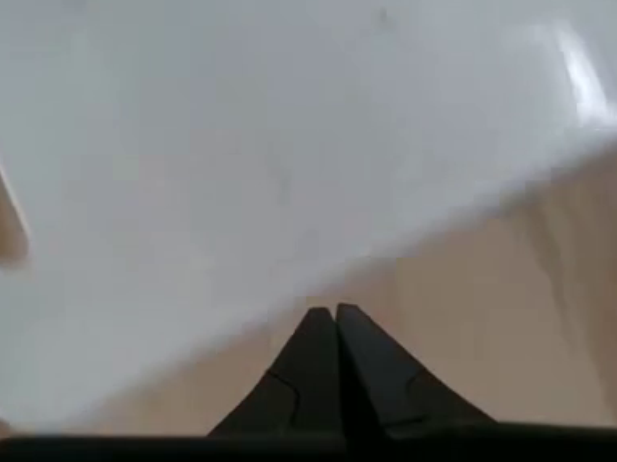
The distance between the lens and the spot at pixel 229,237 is 17.0 cm.
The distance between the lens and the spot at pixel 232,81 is 16.8 cm.
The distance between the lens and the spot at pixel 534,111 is 14.4 cm.
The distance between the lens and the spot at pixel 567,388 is 14.3 cm.
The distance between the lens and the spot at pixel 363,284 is 15.8 cm.
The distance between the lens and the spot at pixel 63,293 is 18.8 cm.
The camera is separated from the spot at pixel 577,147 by 14.1 cm.
